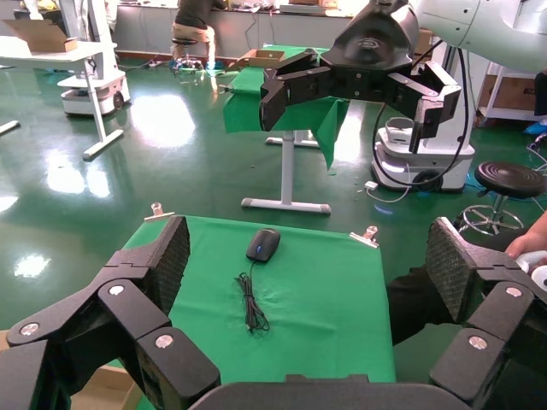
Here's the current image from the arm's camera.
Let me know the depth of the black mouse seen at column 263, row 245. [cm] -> Approx. 79.4 cm
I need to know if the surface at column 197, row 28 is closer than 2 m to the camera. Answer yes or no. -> No
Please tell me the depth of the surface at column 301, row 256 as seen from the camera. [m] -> Approx. 0.800 m
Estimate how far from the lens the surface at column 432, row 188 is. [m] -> Approx. 2.586 m
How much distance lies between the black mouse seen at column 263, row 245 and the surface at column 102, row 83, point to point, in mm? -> Approx. 3333 mm
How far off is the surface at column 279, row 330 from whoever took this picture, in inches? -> Approx. 25.4 in
